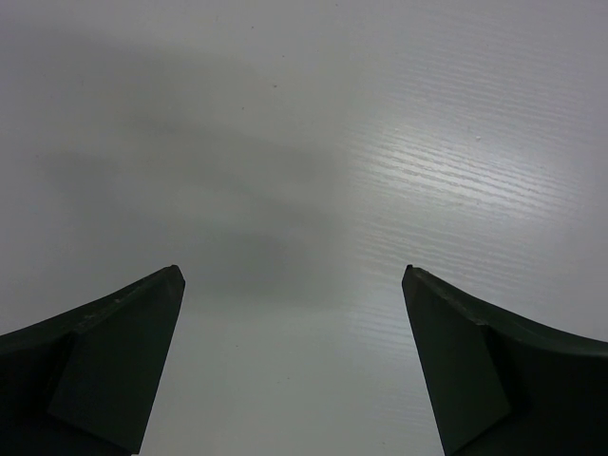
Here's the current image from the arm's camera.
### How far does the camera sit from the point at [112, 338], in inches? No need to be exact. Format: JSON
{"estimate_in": 4}

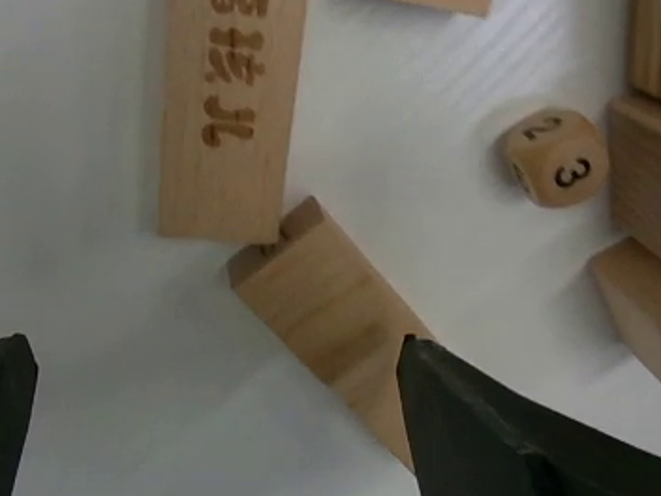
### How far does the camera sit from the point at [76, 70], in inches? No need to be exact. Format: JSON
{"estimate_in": 5}

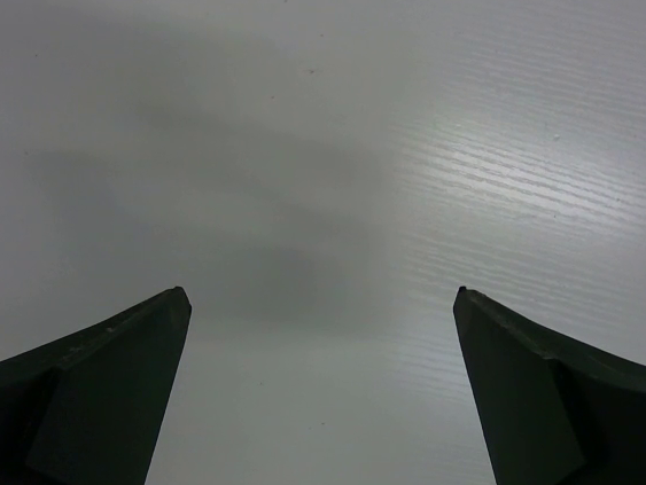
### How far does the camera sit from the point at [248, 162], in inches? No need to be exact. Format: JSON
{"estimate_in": 8}

